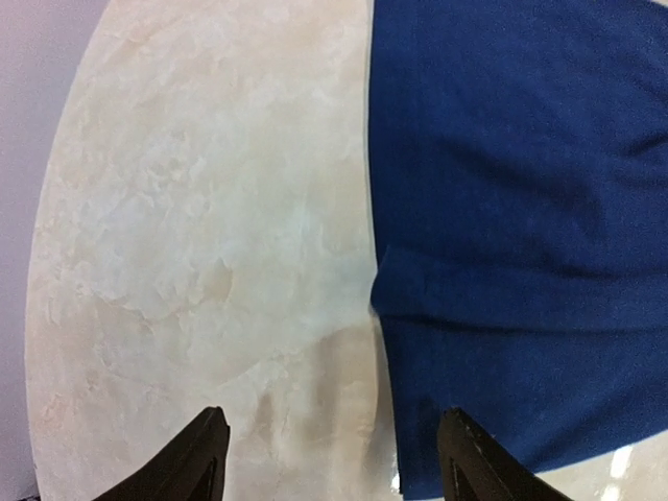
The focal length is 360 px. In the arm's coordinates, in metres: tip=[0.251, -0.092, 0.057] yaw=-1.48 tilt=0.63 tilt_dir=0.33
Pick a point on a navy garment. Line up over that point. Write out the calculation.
Navy garment: pixel (518, 112)
Spot straight below the gripper: (355, 387)
Offset right in the image ≈ 0.084 m
Offset up in the image ≈ 0.127 m
Image right, in the arm's axes = (cos(yaw), sin(yaw)) = (cos(-1.48), sin(-1.48)) = (0.091, -0.996)
Image up, in the arm's axes = (-sin(yaw), cos(yaw)) = (0.996, 0.091)
Move = offset right · image right + offset up · image up = 0.084 · (0.091, -0.996) + 0.127 · (0.996, 0.091) = (0.134, -0.072) m
New position = tip + move = (0.251, -0.092) + (0.134, -0.072) = (0.385, -0.164) m
Distance to move = √(0.134² + (-0.072)²) = 0.152 m
Lined up already (within 0.02 m)? 0.152 ≥ 0.02, so no
